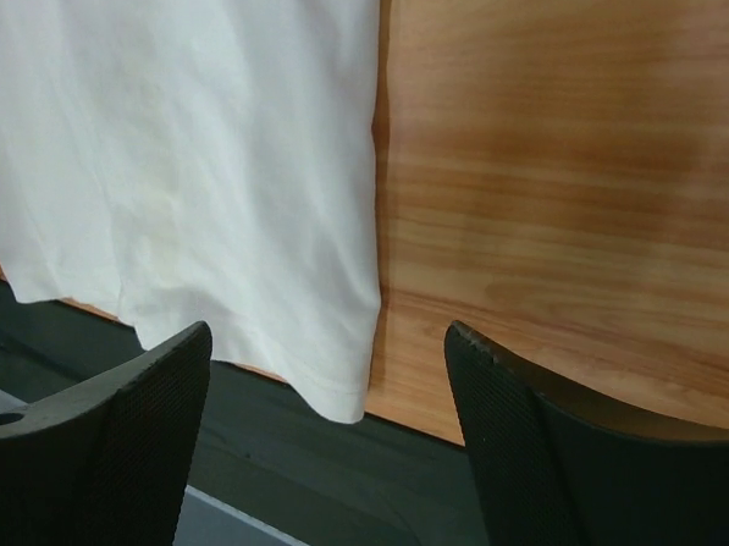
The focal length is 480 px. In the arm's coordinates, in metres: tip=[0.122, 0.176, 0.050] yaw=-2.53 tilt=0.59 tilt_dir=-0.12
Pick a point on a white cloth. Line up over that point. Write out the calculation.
White cloth: pixel (160, 144)
Going straight down, the gripper lands at: (372, 285)
Gap right in the picture ≈ -0.091 m
Gap up in the picture ≈ 0.044 m
Picture right, in the arm's axes = (cos(yaw), sin(yaw)) = (cos(-2.53), sin(-2.53)) = (-0.819, -0.574)
Picture up, in the arm's axes = (-sin(yaw), cos(yaw)) = (0.574, -0.819)
Move = gap right · picture right + gap up · picture up = -0.091 · (-0.819, -0.574) + 0.044 · (0.574, -0.819) = (0.100, 0.016) m
Target = tip + move = (0.122, 0.176) + (0.100, 0.016) = (0.222, 0.192) m
Distance to move = √(0.100² + 0.016²) = 0.101 m
Already lined up (within 0.02 m)? 0.101 ≥ 0.02, so no
